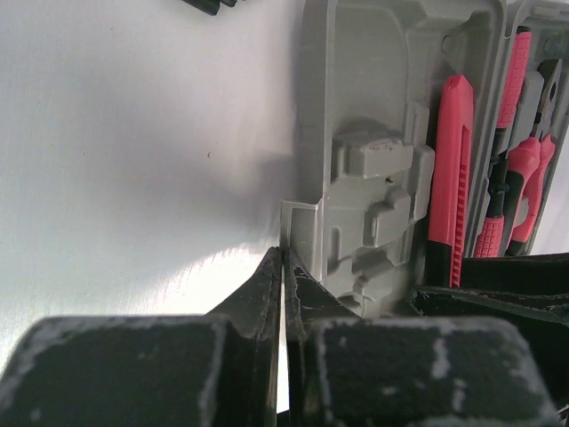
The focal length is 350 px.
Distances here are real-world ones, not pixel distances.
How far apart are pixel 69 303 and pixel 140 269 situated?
0.084 ft

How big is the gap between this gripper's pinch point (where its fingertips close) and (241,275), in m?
0.03

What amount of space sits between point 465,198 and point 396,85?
0.268 ft

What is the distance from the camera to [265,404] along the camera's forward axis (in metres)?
0.07

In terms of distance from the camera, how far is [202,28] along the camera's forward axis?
118 millimetres

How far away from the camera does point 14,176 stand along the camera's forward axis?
0.331 feet

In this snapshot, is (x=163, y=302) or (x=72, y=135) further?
(x=163, y=302)

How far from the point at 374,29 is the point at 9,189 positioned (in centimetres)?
15.3

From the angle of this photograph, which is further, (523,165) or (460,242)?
(523,165)

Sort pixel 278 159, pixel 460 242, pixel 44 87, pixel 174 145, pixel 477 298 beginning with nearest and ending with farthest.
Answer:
pixel 44 87 → pixel 174 145 → pixel 278 159 → pixel 477 298 → pixel 460 242

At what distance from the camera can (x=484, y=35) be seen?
0.19 meters

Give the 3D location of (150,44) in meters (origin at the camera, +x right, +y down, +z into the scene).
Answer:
(-0.044, -0.055, 0.111)

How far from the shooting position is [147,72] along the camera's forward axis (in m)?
0.11

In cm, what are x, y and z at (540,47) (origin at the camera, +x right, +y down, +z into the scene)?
(17.4, -11.4, 23.5)

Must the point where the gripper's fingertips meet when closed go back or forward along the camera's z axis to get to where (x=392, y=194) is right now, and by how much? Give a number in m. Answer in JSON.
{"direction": "forward", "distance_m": 0.037}

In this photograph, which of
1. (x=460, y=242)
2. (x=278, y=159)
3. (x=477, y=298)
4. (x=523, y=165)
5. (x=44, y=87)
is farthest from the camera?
(x=523, y=165)

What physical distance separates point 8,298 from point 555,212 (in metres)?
0.49

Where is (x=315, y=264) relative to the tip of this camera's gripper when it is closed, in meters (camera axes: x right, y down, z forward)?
(0.015, 0.004, 0.004)

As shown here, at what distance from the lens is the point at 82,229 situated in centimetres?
11.6

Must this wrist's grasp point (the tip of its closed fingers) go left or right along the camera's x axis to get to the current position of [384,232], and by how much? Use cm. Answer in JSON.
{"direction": "right", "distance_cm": 5.4}

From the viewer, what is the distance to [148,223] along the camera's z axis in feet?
0.42

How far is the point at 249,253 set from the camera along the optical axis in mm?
160

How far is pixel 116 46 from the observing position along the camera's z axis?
105 millimetres

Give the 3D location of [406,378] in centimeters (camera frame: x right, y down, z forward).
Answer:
(1.1, 1.5, 3.1)

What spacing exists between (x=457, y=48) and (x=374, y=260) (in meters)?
0.13
